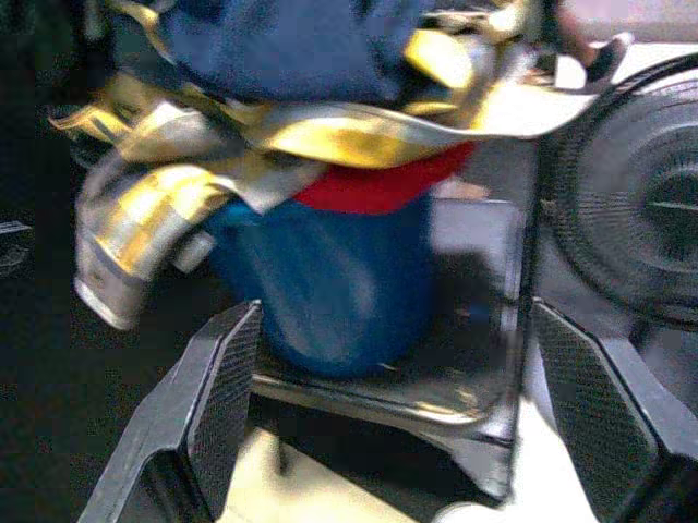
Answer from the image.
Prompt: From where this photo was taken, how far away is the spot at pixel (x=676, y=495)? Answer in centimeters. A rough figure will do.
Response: 7 centimeters

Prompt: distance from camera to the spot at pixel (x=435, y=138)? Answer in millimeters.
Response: 257 millimeters

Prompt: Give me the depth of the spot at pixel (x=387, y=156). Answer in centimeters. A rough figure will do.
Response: 27 centimeters

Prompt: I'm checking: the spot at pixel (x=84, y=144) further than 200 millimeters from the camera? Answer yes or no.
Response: yes

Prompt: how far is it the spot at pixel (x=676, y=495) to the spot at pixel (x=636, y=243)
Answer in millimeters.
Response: 607 millimeters

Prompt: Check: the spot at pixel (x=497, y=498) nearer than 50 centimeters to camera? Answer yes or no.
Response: no

